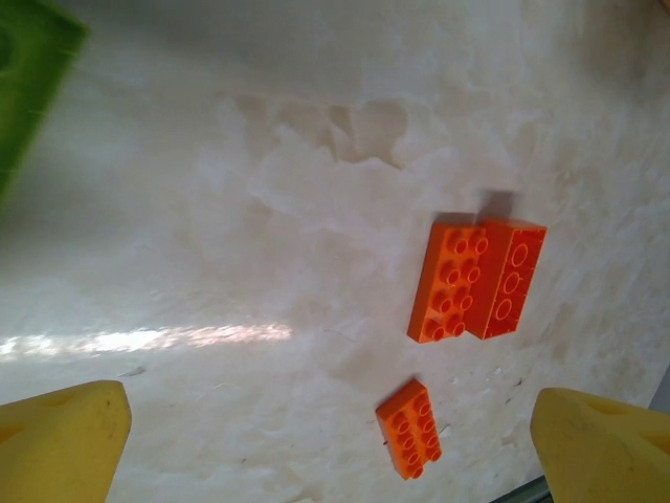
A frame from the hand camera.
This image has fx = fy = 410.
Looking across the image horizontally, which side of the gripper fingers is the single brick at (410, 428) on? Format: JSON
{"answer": "right"}
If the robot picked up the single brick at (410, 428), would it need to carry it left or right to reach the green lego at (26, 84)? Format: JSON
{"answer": "left"}
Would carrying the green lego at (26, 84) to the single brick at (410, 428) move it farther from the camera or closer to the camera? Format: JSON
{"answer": "farther"}
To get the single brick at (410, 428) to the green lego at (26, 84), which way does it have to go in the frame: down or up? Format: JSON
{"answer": "up"}
